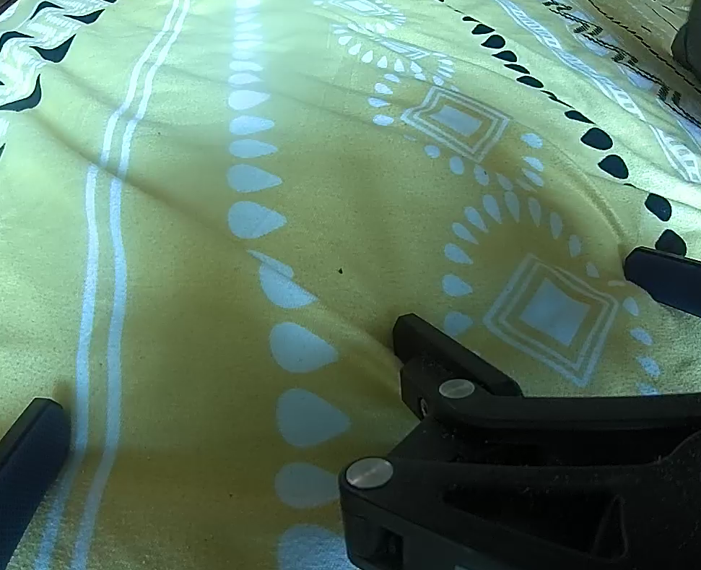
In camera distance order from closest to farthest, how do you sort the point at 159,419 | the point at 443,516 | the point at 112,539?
the point at 443,516 < the point at 112,539 < the point at 159,419

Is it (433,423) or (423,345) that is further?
(423,345)

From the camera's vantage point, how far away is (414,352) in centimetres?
11.1

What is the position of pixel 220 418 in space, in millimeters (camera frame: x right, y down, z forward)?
(-31, 33, 102)

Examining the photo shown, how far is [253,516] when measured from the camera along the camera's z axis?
0.295ft

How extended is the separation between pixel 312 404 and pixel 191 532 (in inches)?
1.68

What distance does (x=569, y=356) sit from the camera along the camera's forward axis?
0.14m

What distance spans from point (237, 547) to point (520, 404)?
66 millimetres

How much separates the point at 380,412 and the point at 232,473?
39 mm

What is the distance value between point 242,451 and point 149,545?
3.2cm

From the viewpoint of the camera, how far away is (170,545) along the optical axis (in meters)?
0.08

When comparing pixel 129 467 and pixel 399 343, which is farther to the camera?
pixel 399 343

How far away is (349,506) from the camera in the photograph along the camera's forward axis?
0.07 metres

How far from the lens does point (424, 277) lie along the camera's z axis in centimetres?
14.6

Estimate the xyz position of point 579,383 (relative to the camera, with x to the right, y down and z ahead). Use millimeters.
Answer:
(77, 31, 131)

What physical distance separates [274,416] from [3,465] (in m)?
0.06

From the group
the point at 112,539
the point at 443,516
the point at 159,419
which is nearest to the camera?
the point at 443,516

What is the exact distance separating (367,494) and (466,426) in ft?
0.07

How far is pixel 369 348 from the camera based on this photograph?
120 millimetres

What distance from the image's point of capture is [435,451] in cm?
7.7

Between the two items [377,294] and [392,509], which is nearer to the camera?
[392,509]

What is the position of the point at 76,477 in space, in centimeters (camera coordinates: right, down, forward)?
(-6.3, 4.7, 8.6)

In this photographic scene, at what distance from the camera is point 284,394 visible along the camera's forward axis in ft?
0.35
